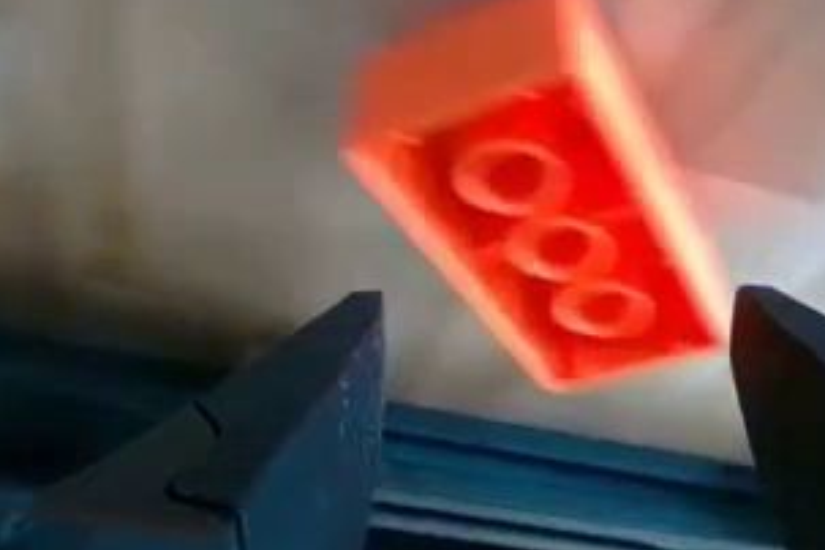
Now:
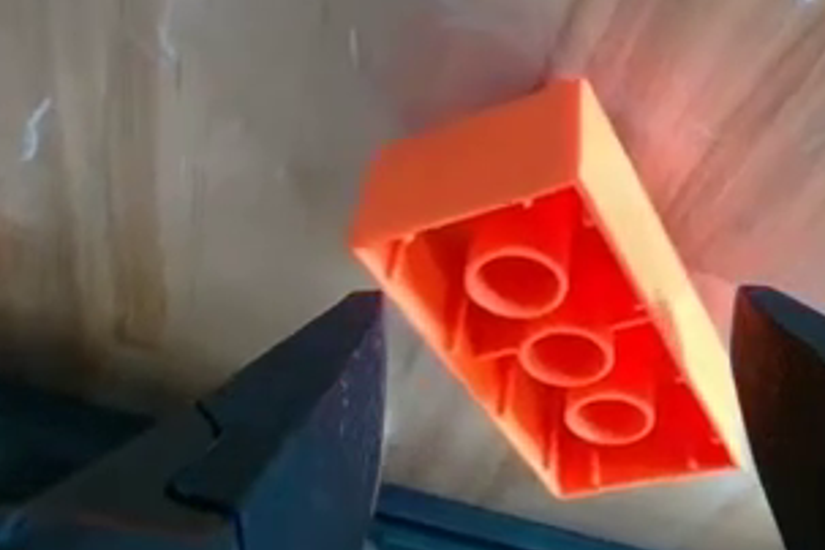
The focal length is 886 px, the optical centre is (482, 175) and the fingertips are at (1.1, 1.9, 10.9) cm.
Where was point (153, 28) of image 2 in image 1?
out of view
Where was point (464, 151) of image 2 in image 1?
[455, 49]
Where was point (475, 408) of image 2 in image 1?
[467, 311]
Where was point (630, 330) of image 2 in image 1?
[620, 219]
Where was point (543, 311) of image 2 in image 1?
[534, 205]
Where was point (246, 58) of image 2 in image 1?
out of view
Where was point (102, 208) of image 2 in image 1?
[71, 138]
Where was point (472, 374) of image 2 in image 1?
[464, 275]
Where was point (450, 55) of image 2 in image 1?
out of view
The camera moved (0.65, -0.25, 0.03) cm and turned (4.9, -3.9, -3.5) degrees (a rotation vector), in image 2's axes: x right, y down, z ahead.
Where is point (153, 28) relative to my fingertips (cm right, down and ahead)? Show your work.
Match in image 1: out of view, so can't triangulate
Depth ≈ 11.9 cm
Right of the camera = (x - centre x) · depth / focal length = (153 - 482) · 11.9 / 886 = -4.4 cm
Down from the camera = (y - centre y) · depth / focal length = (28 - 175) · 11.9 / 886 = -2.0 cm
Offset = (right, down, depth) - fingertips = (-4.4, -2.0, 11.9) - (1.1, 1.9, 10.9) = (-5.5, -3.9, 1.0) cm
Between the fingers? no
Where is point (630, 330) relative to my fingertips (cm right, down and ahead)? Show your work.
Match in image 1: (620, 219)
Lens distortion: small
With the camera's turn undone = (620, 219) rotated by (-4.9, 3.9, 3.5) degrees = (679, 307)
Disparity in x = 679 - 630 = 49 px
Pixels from centre = 679 - 482 = 197 px
Depth = (focal length · move right - pixels from centre · move ahead) / disparity = (886 · 0.65 - 197 · 0.03) / 49 = (575.9 - 5.91) / 49 = 569.99 / 49 = 11.6 cm
Right of the camera = (x - centre x) · depth / focal length = (630 - 482) · 11.6 / 886 = 1.9 cm
Down from the camera = (y - centre y) · depth / focal length = (330 - 175) · 11.6 / 886 = 2.0 cm
Offset = (right, down, depth) - fingertips = (1.9, 2.0, 11.6) - (1.1, 1.9, 10.9) = (0.8, 0.1, 0.7) cm
Between the fingers? maybe
